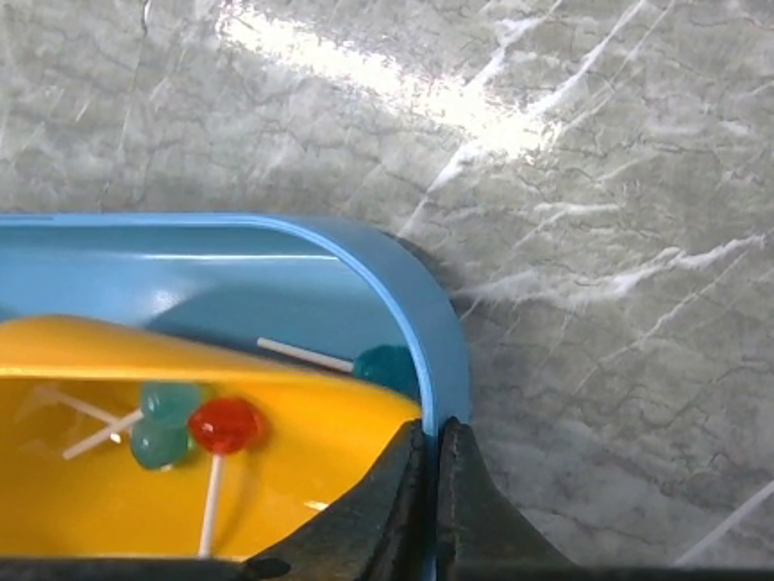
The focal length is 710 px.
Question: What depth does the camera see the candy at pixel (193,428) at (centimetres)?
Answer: 17.9

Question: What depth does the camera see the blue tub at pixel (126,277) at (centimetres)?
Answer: 18.7

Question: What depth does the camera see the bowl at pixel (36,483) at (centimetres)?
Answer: 17.8

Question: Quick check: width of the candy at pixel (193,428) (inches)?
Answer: 0.7

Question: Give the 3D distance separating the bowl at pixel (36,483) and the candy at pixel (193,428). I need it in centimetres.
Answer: 4.3

